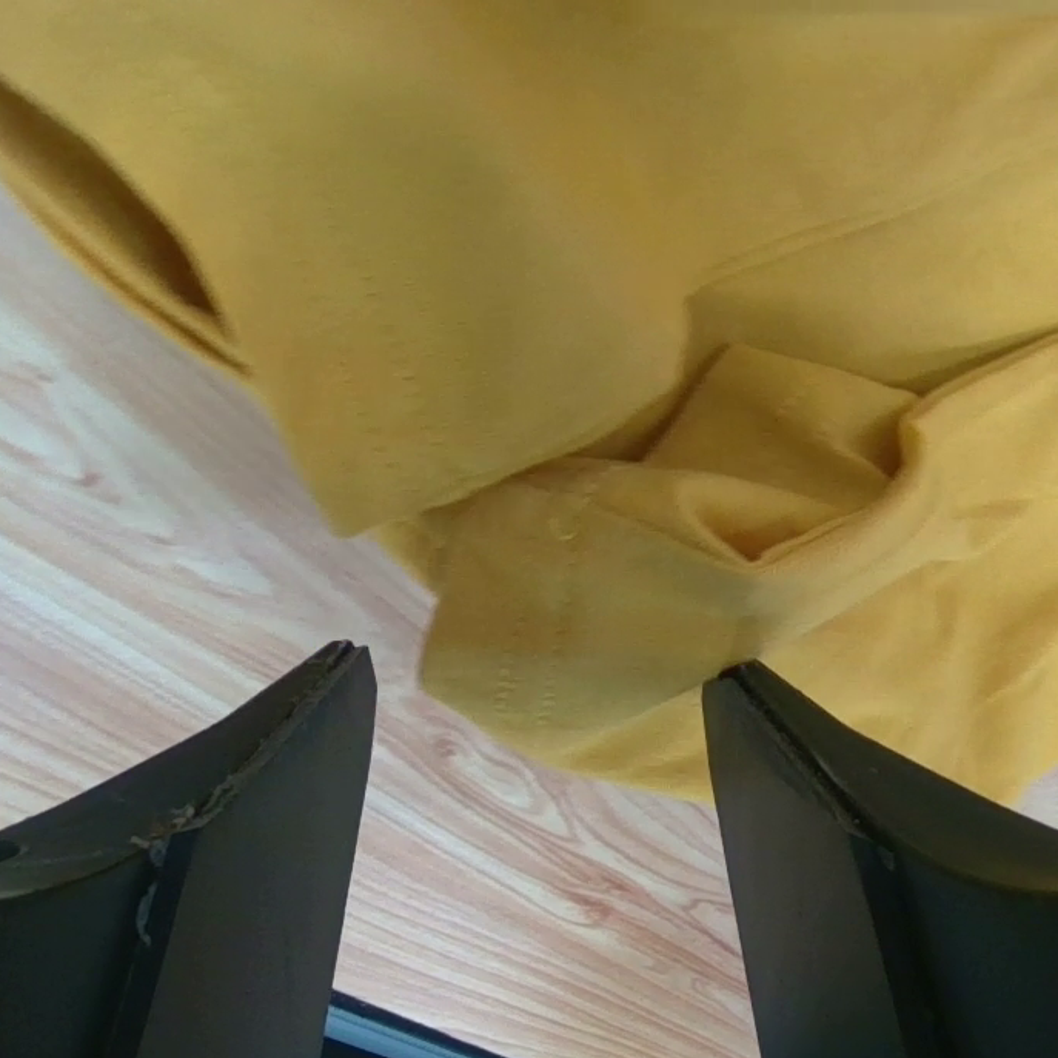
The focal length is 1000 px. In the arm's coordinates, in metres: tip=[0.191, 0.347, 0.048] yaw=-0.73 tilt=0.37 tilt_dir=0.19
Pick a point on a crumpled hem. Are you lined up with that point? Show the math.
Crumpled hem: at (606, 601)
Spot straight below the gripper: (533, 665)
Gap right in the image ≈ 0.011 m
Gap up in the image ≈ 0.012 m
Image right, in the arm's axes = (cos(yaw), sin(yaw)) = (cos(-0.73), sin(-0.73)) = (0.745, -0.667)
Image up, in the arm's axes = (-sin(yaw), cos(yaw)) = (0.667, 0.745)
Move = gap right × image right + gap up × image up = 0.011 × (0.745, -0.667) + 0.012 × (0.667, 0.745) = (0.016, 0.002) m
Goal = tip + move = (0.191, 0.347) + (0.016, 0.002) = (0.207, 0.349) m
Distance to move = √(0.016² + 0.002²) = 0.016 m
Lined up (within 0.02 m)? 0.016 < 0.02, so yes
